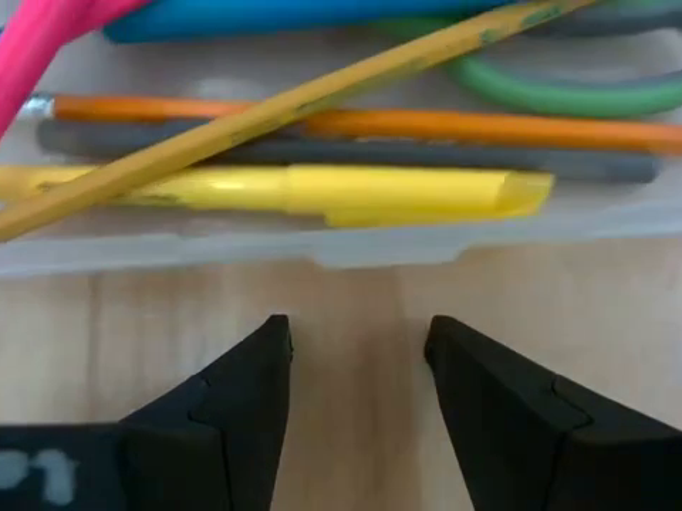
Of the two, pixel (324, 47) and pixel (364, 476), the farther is pixel (324, 47).
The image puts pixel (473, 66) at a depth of 0.112 metres.
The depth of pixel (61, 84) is 0.114 metres.
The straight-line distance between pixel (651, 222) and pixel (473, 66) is 0.058 metres.
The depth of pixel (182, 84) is 0.117 metres.
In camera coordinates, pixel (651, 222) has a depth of 0.116 metres.
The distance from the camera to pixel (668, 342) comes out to 0.109 metres.
